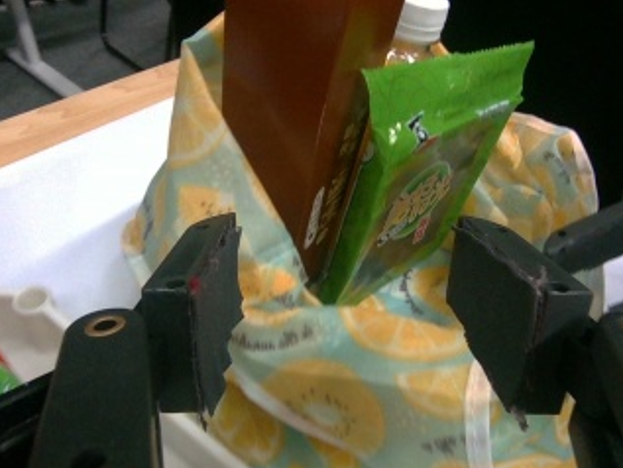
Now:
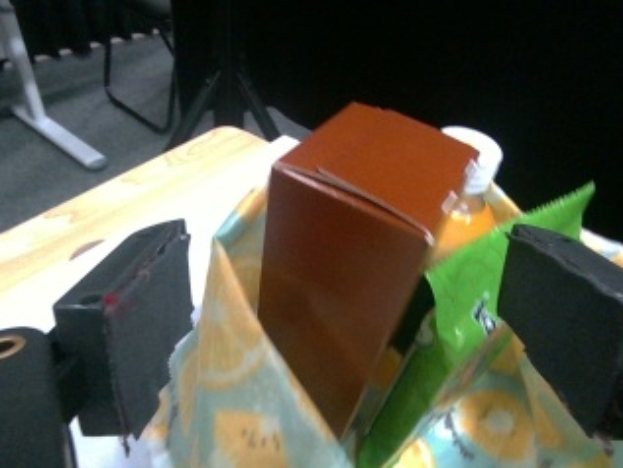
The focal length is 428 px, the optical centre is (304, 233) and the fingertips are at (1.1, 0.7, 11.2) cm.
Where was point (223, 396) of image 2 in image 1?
[185, 173]
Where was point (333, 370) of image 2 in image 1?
[282, 172]
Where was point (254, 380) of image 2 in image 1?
[213, 159]
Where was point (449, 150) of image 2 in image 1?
out of view
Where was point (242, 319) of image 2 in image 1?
[204, 106]
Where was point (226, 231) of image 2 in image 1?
[196, 39]
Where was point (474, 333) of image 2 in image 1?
[408, 138]
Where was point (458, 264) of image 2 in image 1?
[395, 74]
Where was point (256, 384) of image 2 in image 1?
[214, 163]
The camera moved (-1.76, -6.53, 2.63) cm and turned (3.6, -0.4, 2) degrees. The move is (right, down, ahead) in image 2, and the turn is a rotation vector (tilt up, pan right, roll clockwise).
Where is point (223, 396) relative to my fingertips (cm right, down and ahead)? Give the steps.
Same point in image 1: (185, 173)
Lens distortion: small
Without the rotation = (185, 173) rotated by (-3.6, 0.4, -2) degrees = (187, 204)
Disparity in y = 204 - 396 = -192 px
Pixels from centre = 204 - 233 = -29 px
Depth = (focal length * move down - pixels from centre * move ahead) / disparity = (428 * (-6.53) - (-29) * 2.63) / (-192) = (-2794.84 - (-76.27)) / (-192) = -2718.57 / (-192) = 14.2 cm
Right of the camera = (x - centre x) * depth / focal length = (223 - 304) * 14.2 / 428 = -2.7 cm
Down from the camera = (y - centre y) * depth / focal length = (396 - 233) * 14.2 / 428 = 5.4 cm
From the fingertips = (right, down, depth) - fingertips = (-2.7, 5.4, 14.2) - (1.1, 0.7, 11.2) = (-3.8, 4.7, 3.0) cm
Would closing now pinch that exact spot? no
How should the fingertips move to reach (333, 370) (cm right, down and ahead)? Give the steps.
Same point in image 1: (282, 172)
Lens distortion: small
Without the rotation = (282, 172) rotated by (-3.6, 0.4, -2) degrees = (284, 200)
Disparity in y = 200 - 370 = -170 px
Pixels from centre = 200 - 233 = -33 px
Depth = (focal length * move down - pixels from centre * move ahead) / disparity = (428 * (-6.53) - (-33) * 2.63) / (-170) = (-2794.84 - (-86.79)) / (-170) = -2708.05 / (-170) = 15.9 cm
Right of the camera = (x - centre x) * depth / focal length = (333 - 304) * 15.9 / 428 = 1.1 cm
Down from the camera = (y - centre y) * depth / focal length = (370 - 233) * 15.9 / 428 = 5.1 cm
From the fingertips = (right, down, depth) - fingertips = (1.1, 5.1, 15.9) - (1.1, 0.7, 11.2) = (0.0, 4.4, 4.7) cm
Would closing now pinch that exact spot? no
